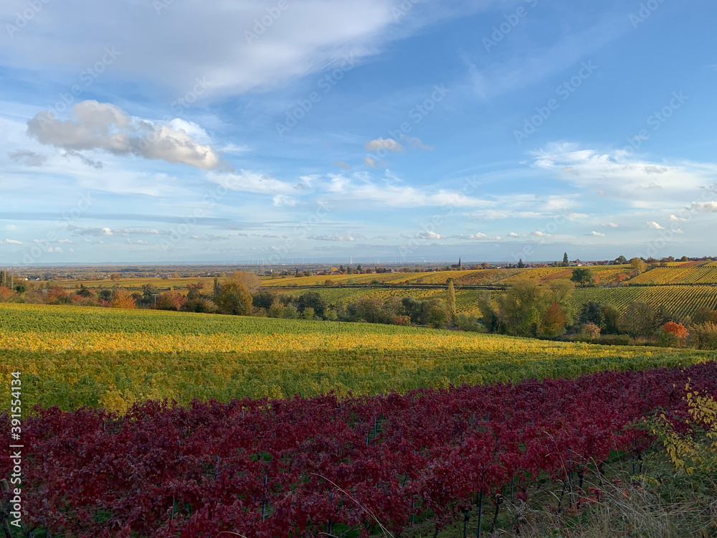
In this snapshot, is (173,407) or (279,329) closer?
(173,407)

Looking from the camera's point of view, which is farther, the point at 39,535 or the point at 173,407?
the point at 173,407

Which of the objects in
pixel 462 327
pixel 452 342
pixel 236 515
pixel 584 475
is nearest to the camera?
pixel 236 515

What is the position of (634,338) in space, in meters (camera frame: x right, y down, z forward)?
(35.66, 8.93, 52.75)

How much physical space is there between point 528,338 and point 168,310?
137 ft

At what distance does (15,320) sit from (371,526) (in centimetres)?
3404

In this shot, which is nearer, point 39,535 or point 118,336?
point 39,535

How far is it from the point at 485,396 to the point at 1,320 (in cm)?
3374

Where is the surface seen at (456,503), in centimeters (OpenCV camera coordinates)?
(125, 299, 521)

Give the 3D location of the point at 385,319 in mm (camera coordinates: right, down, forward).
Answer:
(3845, 7228, 58469)

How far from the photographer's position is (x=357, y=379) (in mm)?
15875

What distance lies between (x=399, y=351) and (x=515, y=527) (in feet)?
65.9

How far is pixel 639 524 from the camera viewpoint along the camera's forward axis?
4559mm

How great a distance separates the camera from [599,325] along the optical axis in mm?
57125

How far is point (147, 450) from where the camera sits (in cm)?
628

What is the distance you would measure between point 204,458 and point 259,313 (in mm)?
53960

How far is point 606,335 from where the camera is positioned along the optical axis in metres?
52.2

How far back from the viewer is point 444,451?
19.3ft

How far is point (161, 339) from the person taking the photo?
998 inches

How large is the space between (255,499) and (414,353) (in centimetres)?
2043

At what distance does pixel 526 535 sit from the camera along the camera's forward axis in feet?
16.4

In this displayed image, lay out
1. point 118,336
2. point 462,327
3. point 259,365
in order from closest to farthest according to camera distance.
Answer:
1. point 259,365
2. point 118,336
3. point 462,327

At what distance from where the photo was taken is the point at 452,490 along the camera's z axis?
4902 mm
